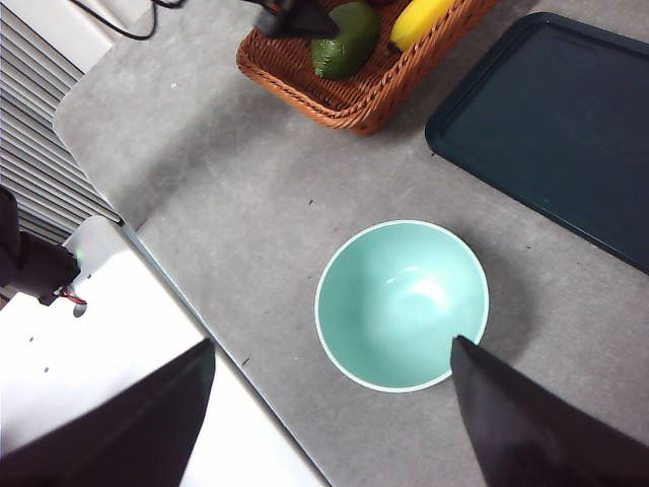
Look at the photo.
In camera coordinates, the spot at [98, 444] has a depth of 7 cm.
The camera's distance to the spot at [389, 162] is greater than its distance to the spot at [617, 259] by 11 cm.
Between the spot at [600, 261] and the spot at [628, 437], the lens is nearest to the spot at [628, 437].
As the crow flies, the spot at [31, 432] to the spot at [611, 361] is 53 cm.
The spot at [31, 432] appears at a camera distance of 47 cm.
